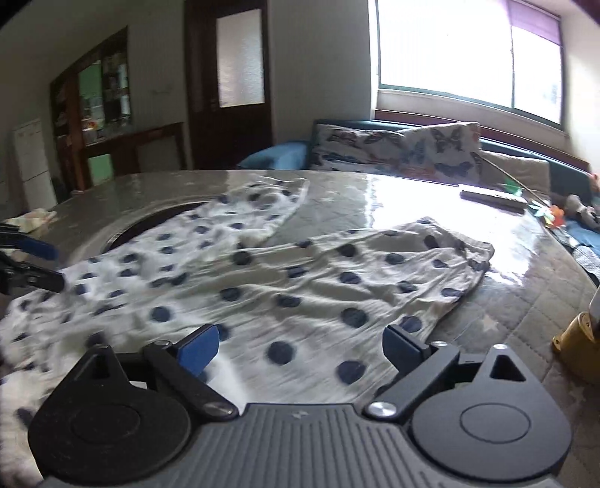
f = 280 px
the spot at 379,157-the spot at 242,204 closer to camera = spot at 242,204
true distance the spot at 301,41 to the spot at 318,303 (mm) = 2037
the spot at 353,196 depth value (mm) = 433
